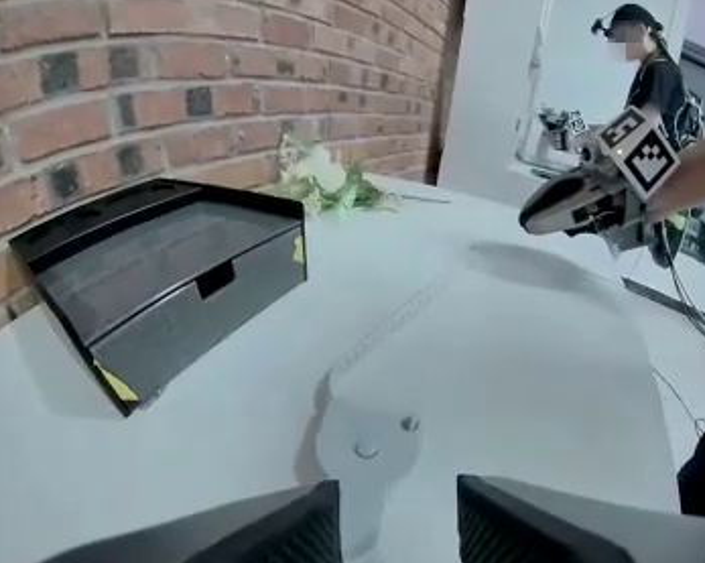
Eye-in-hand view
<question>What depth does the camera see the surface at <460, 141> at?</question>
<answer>1.068 metres</answer>
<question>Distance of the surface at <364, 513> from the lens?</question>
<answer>0.130 metres</answer>
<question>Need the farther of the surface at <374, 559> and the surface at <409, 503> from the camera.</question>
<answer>The surface at <409, 503></answer>
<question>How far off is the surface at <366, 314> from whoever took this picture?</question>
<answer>0.273 metres</answer>
